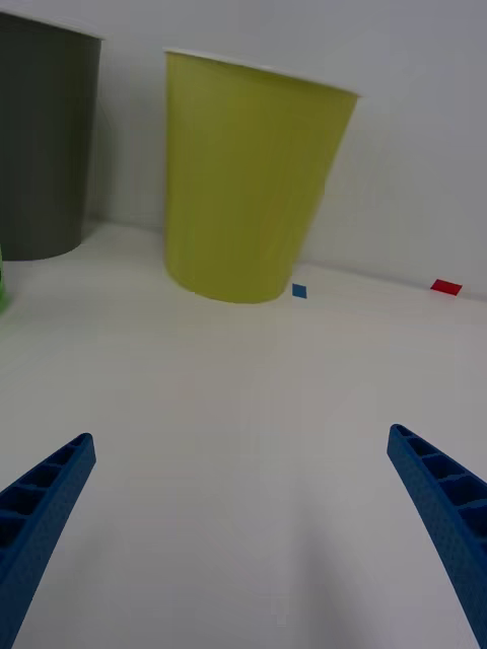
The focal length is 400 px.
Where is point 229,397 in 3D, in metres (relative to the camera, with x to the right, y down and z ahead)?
(-0.010, 0.058, 0.323)

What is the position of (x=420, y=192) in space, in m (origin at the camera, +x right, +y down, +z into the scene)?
(0.248, -0.185, 0.549)

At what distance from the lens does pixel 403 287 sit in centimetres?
61.0

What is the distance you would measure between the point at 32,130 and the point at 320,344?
0.35 meters

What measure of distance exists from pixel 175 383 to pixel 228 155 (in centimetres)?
21.2

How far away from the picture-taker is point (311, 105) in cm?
34.0

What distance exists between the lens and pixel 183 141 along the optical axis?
0.38 metres

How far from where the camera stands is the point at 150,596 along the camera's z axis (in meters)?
0.19

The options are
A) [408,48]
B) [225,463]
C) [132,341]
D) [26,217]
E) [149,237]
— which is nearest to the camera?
[225,463]

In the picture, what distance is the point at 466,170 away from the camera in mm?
531

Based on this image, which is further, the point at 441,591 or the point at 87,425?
the point at 87,425

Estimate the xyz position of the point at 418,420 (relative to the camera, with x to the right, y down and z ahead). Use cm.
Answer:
(15.4, 8.3, 34.5)

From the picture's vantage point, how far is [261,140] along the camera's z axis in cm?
35.3

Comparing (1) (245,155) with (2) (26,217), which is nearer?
(1) (245,155)

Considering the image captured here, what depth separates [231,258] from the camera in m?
0.42

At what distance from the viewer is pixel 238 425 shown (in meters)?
0.30

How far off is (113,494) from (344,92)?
1.197 ft

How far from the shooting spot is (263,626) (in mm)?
189

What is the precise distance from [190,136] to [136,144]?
0.654 ft

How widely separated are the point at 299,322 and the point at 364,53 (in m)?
0.33

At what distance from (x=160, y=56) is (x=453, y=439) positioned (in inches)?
20.76

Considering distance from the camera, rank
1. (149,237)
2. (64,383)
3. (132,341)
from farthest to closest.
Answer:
(149,237) → (132,341) → (64,383)

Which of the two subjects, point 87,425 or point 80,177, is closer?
point 87,425
